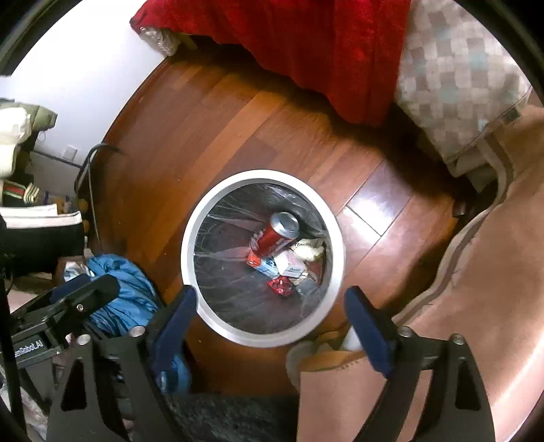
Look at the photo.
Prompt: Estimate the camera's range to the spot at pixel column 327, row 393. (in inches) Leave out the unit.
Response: 7.7

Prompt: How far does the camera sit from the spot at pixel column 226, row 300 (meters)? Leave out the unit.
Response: 0.343

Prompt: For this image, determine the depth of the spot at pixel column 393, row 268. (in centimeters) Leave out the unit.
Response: 43.6

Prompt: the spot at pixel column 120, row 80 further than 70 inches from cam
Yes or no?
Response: no

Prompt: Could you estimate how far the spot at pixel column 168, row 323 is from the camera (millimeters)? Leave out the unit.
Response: 83

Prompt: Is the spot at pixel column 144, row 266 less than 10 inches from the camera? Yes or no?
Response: no

